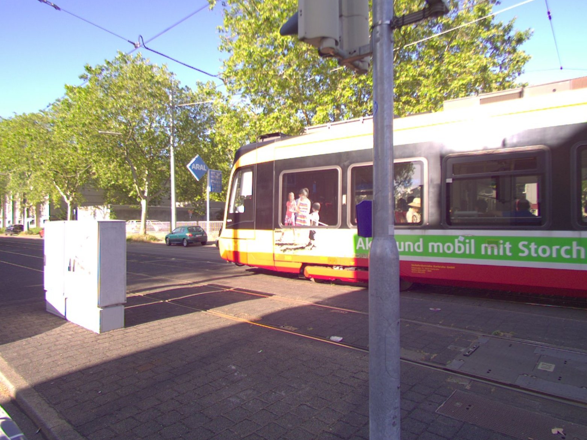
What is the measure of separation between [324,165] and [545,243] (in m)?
4.02

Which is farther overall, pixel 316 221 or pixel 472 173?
pixel 316 221

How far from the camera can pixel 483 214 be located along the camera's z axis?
621 centimetres

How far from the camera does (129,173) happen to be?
105 feet

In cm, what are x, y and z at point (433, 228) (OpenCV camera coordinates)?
(246, 15, 666)

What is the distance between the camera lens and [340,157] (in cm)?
766

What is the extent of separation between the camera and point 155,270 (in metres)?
11.0

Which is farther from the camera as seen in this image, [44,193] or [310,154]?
[44,193]

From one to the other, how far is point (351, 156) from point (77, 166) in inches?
1368

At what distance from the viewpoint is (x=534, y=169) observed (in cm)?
579

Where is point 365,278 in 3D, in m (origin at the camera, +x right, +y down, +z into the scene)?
(1.39, 1.09, 7.31)

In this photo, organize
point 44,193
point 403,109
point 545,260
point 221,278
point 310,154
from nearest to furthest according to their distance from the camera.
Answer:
point 403,109, point 545,260, point 310,154, point 221,278, point 44,193

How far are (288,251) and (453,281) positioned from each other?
11.2 feet

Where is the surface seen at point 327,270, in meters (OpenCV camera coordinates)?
(0.76, 1.08, 8.39)

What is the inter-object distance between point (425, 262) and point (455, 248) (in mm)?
548

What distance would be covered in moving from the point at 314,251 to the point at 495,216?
3.40 m

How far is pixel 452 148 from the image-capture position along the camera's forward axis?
6.45 meters

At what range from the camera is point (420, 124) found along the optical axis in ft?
22.5

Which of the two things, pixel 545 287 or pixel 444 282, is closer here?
pixel 545 287

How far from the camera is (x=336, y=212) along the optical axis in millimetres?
7707

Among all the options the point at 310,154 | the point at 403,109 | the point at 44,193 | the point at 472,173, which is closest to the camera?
the point at 403,109

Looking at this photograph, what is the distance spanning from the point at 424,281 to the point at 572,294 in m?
2.13

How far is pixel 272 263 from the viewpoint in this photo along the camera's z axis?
869cm
